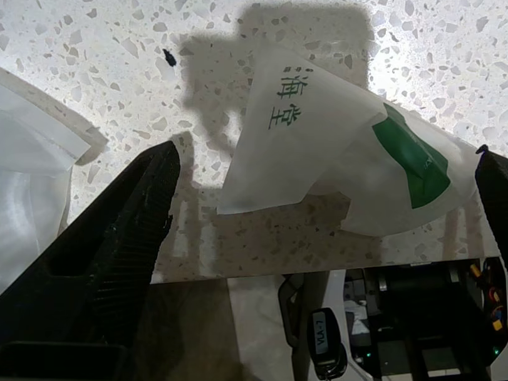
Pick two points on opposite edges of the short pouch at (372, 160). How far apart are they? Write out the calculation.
Physical span ≈ 7.5 cm
Opposite edges: (243, 128), (476, 186)
Apparent span = √((476 - 243)² + (186 - 128)²) = 240 px
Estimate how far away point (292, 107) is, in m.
0.11
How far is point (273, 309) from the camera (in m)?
1.16
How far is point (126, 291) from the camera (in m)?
0.09
